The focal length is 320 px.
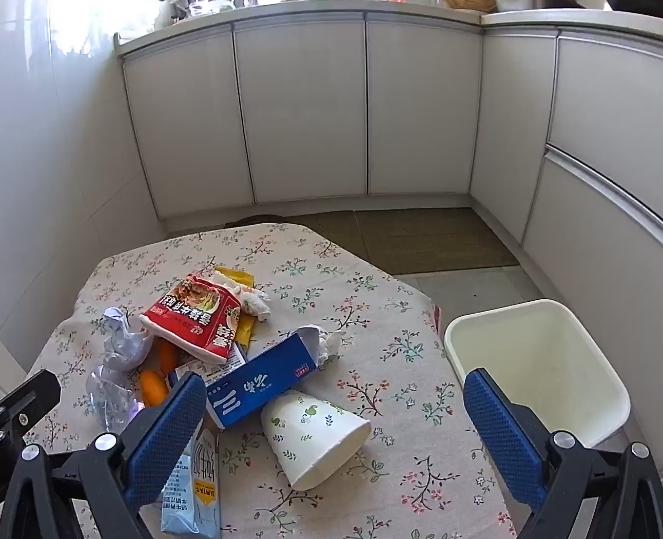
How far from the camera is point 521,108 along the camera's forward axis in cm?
68.8

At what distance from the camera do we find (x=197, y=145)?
0.937 meters

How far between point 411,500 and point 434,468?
0.123ft

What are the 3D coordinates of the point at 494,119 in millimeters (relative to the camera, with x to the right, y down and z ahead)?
(522, -493, 844)

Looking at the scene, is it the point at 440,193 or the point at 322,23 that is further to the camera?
the point at 440,193

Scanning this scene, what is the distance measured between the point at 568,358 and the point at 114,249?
1107 mm

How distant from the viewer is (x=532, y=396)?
43.4 cm

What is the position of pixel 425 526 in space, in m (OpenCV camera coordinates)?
(0.077, 0.210, 0.188)

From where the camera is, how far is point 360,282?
448 mm

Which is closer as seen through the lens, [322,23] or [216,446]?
[216,446]

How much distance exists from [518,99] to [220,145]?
93.1 cm

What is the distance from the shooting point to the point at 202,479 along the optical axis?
210 mm

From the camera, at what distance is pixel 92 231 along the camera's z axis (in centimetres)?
68.1

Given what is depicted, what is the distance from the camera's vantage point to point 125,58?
0.702 meters

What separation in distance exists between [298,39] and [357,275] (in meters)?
0.780

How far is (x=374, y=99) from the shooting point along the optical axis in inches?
35.52

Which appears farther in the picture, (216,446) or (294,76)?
(294,76)

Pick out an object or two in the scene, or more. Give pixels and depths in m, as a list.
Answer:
- tipped paper cup (312, 434): 0.233 m
- brown mat (422, 239): 1.009 m
- blue box (259, 384): 0.256 m
- white bin (541, 358): 0.412 m
